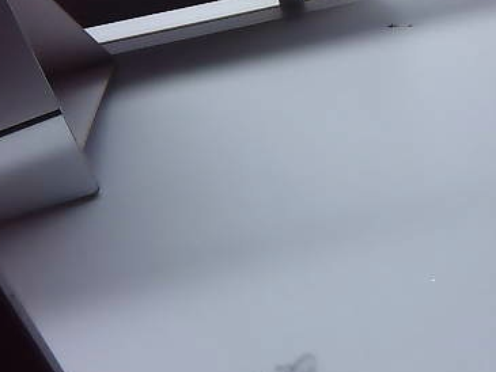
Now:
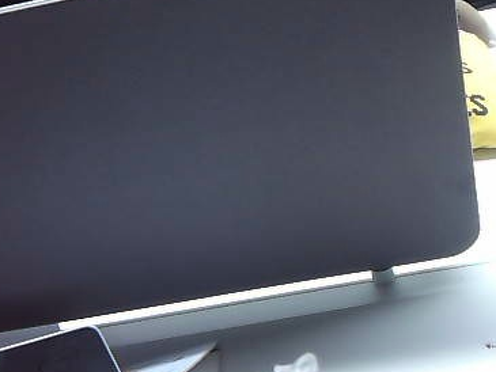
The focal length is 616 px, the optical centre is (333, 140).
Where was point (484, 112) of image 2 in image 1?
out of view
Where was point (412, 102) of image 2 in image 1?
out of view
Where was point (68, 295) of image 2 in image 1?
out of view
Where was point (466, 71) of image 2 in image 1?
out of view
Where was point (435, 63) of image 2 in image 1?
out of view
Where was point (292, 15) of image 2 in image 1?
out of view
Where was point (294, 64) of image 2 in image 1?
out of view
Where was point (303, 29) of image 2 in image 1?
out of view
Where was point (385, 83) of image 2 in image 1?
out of view
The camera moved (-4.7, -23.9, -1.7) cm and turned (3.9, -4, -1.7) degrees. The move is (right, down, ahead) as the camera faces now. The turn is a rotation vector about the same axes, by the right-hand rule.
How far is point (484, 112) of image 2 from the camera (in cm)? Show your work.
Same point in image 1: out of view, so can't triangulate
Estimated depth ≈ 78.4 cm
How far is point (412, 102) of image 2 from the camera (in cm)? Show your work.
Same point in image 1: out of view, so can't triangulate
Estimated depth ≈ 53.1 cm
